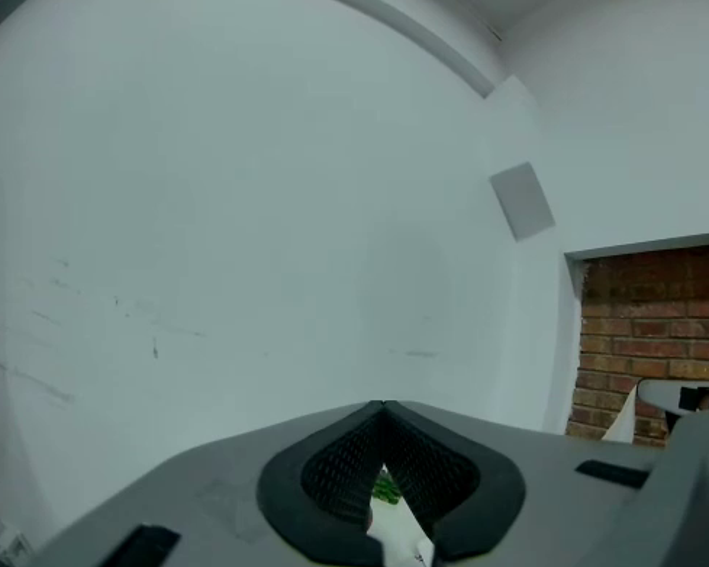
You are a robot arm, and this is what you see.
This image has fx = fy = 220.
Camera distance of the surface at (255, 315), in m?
Around 0.310 m.

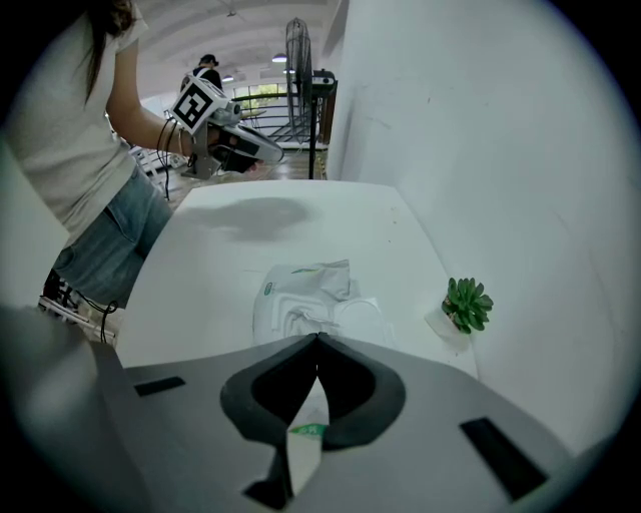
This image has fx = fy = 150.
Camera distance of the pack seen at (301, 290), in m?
Around 0.164 m.

